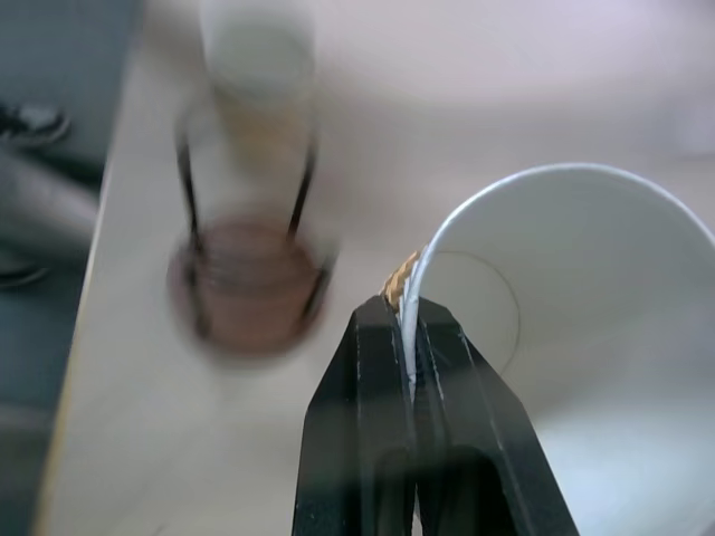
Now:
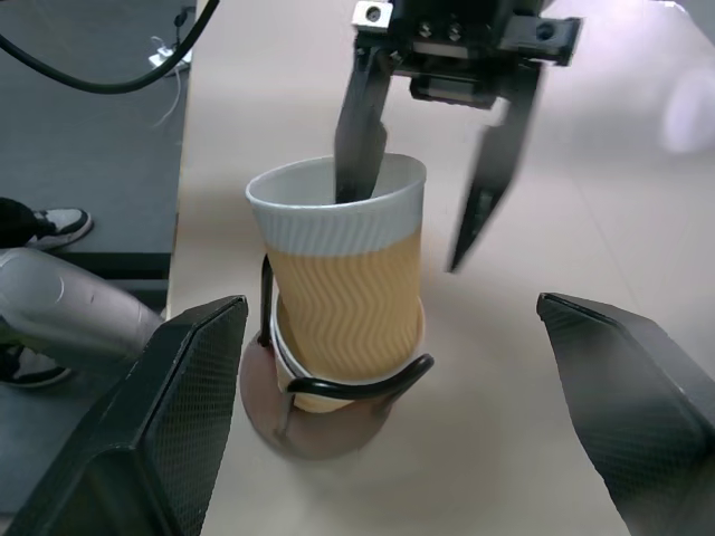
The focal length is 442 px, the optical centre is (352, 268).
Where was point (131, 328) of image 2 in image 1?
[87, 225]
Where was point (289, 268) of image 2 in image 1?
moved
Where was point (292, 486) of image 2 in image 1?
[205, 375]
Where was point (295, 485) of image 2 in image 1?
[209, 374]
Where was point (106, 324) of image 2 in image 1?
[60, 217]
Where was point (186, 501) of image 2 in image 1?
on the gripper
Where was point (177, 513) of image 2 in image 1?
on the gripper
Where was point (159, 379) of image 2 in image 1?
on the gripper
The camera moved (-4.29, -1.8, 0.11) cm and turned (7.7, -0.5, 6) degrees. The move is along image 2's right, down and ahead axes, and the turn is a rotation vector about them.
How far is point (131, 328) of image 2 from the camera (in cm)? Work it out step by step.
In image 1: (87, 225)
Lens distortion: small
Corrected for the turn = (87, 225) rotated by (-7.7, 0.5, -6) degrees = (92, 312)
Disparity in x = 92 - 131 = -39 px
Pixels from centre = 92 - 352 = -260 px
Depth = (focal length · move right - pixels from centre · move ahead) / disparity = (442 · (-4.29) - (-260) · 0.11) / (-39) = (-1896.18 - (-28.6)) / (-39) = -1867.58 / (-39) = 47.9 cm
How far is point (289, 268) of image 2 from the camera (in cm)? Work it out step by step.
In image 1: it moved, so can't triangulate
Depth by eye ≈ 16.8 cm
